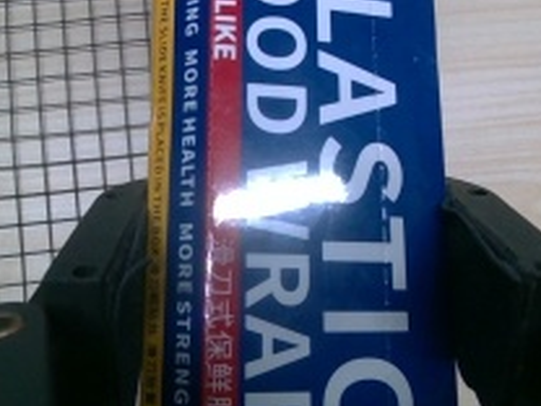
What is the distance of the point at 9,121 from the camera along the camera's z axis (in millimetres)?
249

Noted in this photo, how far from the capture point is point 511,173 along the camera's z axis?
272 mm

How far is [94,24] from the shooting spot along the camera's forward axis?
25.6 cm

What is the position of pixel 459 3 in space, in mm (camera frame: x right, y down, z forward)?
(91, -97, 276)

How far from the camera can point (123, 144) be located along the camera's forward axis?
0.832 ft

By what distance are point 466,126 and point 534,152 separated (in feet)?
0.11

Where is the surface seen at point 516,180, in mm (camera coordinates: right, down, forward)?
(115, -11, 272)

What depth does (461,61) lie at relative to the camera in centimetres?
27.4

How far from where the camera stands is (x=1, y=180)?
0.25 metres

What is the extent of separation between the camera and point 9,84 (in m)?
0.25

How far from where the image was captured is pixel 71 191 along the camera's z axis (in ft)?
0.82

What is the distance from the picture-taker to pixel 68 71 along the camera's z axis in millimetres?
253

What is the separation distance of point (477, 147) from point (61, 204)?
0.20 meters

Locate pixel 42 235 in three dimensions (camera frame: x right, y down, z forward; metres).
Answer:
(-0.102, 0.015, 0.248)

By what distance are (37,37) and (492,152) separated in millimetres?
220

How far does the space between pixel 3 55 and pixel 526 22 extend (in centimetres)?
25.0
